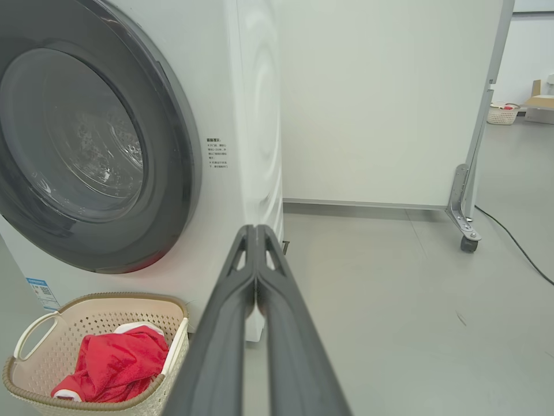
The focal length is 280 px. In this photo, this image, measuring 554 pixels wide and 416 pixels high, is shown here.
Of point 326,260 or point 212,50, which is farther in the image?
point 326,260

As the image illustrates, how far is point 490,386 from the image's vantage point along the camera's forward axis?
1.717ft

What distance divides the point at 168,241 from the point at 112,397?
29.6cm

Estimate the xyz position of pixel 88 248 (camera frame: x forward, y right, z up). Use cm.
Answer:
(50.2, -36.7, -7.8)

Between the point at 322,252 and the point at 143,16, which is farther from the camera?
the point at 322,252

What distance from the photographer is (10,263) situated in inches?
36.63

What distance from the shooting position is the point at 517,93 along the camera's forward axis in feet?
9.99

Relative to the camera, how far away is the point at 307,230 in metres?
1.10

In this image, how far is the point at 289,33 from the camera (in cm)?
90.5

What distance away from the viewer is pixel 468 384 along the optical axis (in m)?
0.53

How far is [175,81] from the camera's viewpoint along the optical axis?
15.38 inches

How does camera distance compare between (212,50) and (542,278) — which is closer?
(212,50)

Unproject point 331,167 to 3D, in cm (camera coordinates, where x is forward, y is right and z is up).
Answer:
(106.1, 19.2, 14.3)

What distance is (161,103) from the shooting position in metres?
0.37

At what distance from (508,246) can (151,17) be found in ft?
3.69

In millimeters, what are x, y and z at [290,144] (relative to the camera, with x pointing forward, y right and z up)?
(1048, 44, 228)

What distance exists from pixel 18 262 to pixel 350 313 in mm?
835

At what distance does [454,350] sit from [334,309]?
0.26 metres

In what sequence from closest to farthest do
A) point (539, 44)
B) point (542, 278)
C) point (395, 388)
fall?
point (395, 388), point (542, 278), point (539, 44)

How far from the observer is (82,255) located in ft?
1.66

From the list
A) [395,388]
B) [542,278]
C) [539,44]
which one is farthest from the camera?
[539,44]

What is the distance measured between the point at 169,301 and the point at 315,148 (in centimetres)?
72.7

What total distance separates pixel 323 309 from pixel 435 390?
0.922ft
